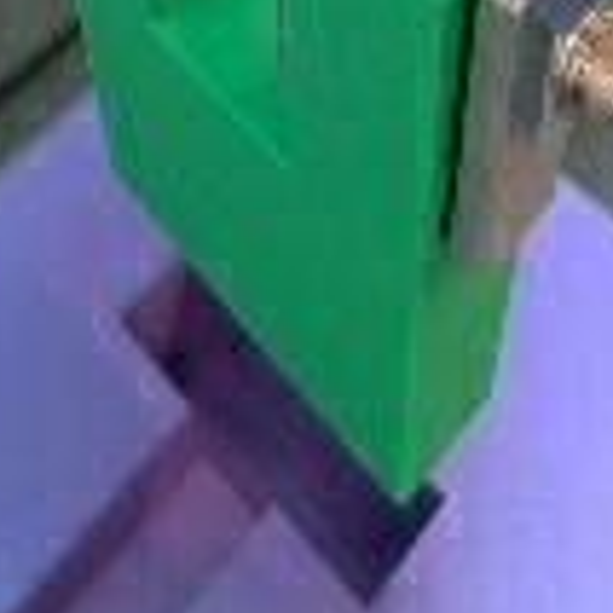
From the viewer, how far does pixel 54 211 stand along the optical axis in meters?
0.302

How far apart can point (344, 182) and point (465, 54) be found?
0.106ft

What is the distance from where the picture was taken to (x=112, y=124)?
0.721 feet

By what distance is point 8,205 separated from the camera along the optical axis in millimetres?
302

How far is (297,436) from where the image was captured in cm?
30.3

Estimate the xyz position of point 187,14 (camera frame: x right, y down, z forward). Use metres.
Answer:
(-0.023, -0.043, 0.181)

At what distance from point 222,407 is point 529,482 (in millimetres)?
106

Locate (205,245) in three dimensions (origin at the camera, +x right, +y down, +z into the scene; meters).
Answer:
(-0.023, -0.010, 0.207)

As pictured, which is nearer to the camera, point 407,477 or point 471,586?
point 407,477

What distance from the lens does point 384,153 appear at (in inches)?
5.37

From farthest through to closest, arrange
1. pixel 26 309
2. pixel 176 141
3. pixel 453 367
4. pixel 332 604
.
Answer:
pixel 26 309, pixel 332 604, pixel 176 141, pixel 453 367

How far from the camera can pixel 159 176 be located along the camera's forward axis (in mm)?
212

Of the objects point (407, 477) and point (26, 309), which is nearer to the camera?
point (407, 477)

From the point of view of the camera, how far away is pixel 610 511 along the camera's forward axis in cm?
25.0

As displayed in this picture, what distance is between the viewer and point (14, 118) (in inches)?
15.47

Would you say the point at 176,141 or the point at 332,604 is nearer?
the point at 176,141

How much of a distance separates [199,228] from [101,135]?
0.123 m

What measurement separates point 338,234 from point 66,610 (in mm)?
149

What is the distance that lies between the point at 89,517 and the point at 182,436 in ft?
0.107

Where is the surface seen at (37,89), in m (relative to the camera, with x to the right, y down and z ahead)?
(-0.116, -0.071, 0.400)

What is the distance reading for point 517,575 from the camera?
0.797 ft

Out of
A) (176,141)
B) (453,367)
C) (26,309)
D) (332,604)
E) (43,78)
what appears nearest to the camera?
(453,367)

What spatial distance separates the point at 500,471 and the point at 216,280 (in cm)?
9.7
